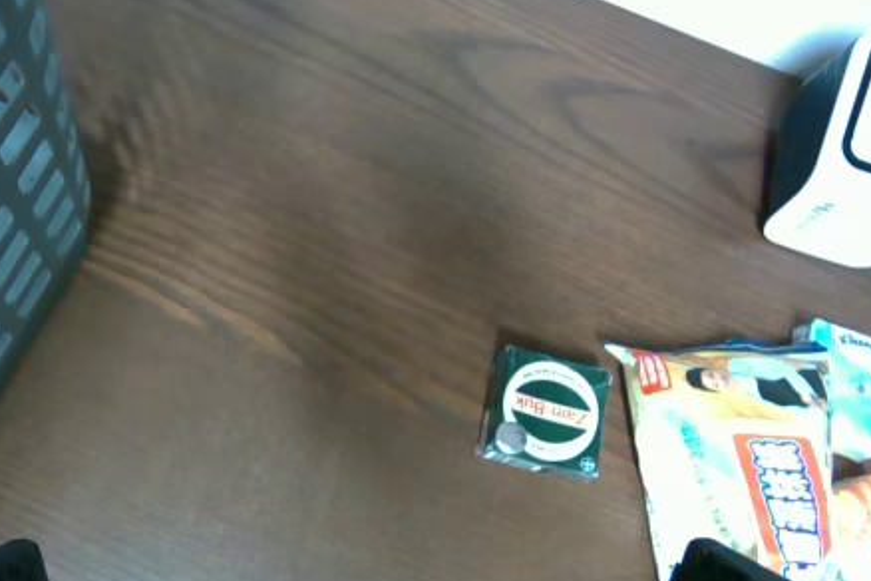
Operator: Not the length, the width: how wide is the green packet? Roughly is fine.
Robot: 0.06 metres
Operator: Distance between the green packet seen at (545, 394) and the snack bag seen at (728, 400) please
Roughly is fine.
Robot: 0.09 metres
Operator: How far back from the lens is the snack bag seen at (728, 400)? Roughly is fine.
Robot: 0.34 metres
